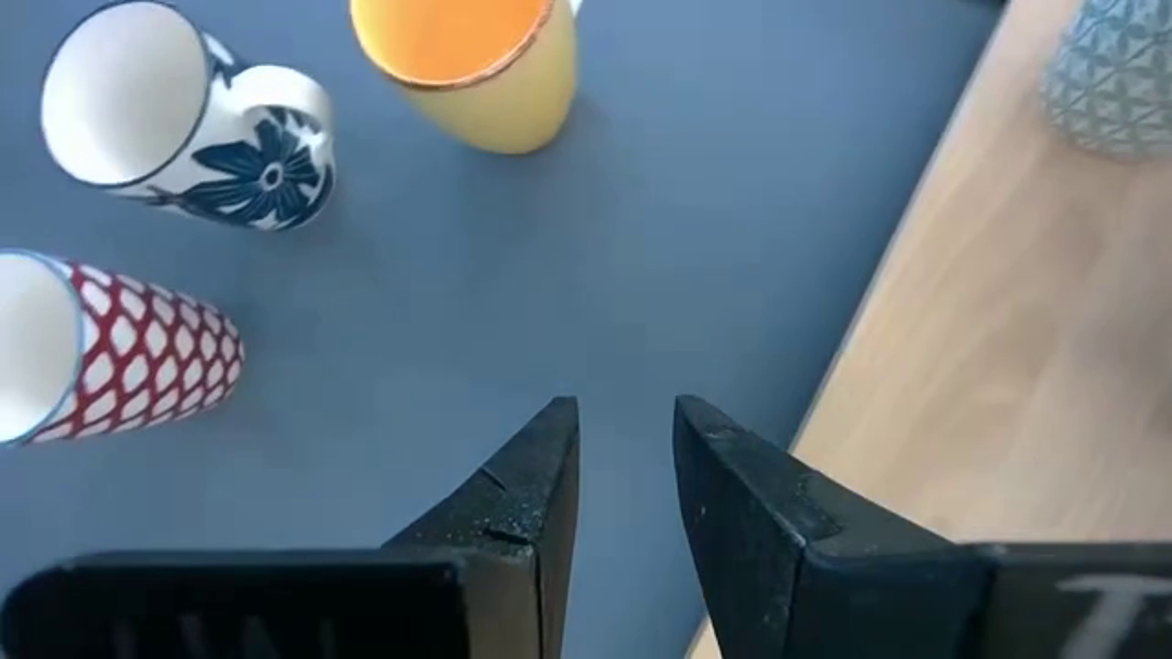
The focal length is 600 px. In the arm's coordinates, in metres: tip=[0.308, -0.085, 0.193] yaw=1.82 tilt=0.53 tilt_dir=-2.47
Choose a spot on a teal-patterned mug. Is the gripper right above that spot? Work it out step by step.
Teal-patterned mug: at (1108, 72)
Going straight down, the gripper lands at: (697, 414)
Gap right in the image ≈ 0.148 m
Gap up in the image ≈ 0.118 m
Image right, in the arm's axes = (cos(yaw), sin(yaw)) = (cos(1.82), sin(1.82)) = (-0.247, 0.969)
Image up, in the arm's axes = (-sin(yaw), cos(yaw)) = (-0.969, -0.247)
Move = gap right × image right + gap up × image up = 0.148 × (-0.247, 0.969) + 0.118 × (-0.969, -0.247) = (-0.151, 0.114) m
Target = tip + move = (0.308, -0.085) + (-0.151, 0.114) = (0.157, 0.029) m
Length of the move = √((-0.151)² + 0.114²) = 0.189 m
Lined up (within 0.02 m)? 0.189 ≥ 0.02, so no
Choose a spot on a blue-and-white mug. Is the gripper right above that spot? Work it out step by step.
Blue-and-white mug: at (160, 129)
Going straight down, the gripper lands at: (697, 414)
Gap right in the image ≈ -0.233 m
Gap up in the image ≈ 0.130 m
Image right, in the arm's axes = (cos(yaw), sin(yaw)) = (cos(1.82), sin(1.82)) = (-0.247, 0.969)
Image up, in the arm's axes = (-sin(yaw), cos(yaw)) = (-0.969, -0.247)
Move = gap right × image right + gap up × image up = -0.233 × (-0.247, 0.969) + 0.130 × (-0.969, -0.247) = (-0.068, -0.258) m
Target = tip + move = (0.308, -0.085) + (-0.068, -0.258) = (0.240, -0.343) m
Length of the move = √((-0.068)² + (-0.258)²) = 0.267 m
Lined up (within 0.02 m)? 0.267 ≥ 0.02, so no
